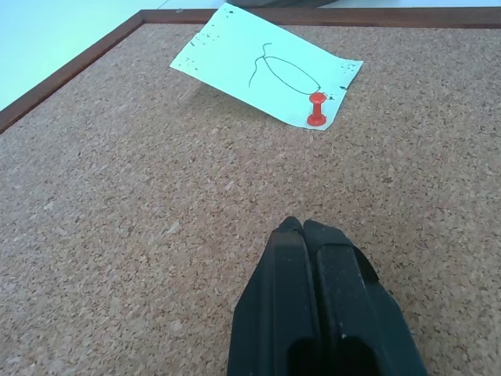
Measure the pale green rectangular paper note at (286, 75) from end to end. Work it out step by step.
Actual size: about 7.4 cm
Endpoints: (195, 36), (342, 100)
Size in pixels = sqrt((342 - 195)^2 + (100 - 36)^2) = 160 px
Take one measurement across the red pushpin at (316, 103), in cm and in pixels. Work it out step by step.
Actual size: about 1.3 cm
Endpoints: (316, 92), (316, 125)
Size in pixels = 125 - 92 = 33 px
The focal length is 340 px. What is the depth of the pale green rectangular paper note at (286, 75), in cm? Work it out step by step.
Distance = focal length * actual size / size in pixels = 340 * 7.4 / 160 = 15.7 cm
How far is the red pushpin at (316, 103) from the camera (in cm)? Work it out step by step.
Distance = focal length * actual size / size in pixels = 340 * 1.3 / 33 = 13.4 cm
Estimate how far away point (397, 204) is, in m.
0.11
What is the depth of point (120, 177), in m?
0.14
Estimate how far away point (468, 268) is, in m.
0.09
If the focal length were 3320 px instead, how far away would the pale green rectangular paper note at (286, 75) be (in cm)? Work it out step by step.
Distance = focal length * actual size / size in pixels = 3320 * 7.4 / 160 = 153.6 cm
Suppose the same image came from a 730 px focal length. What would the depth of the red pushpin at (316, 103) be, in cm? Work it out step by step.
Distance = focal length * actual size / size in pixels = 730 * 1.3 / 33 = 28.8 cm
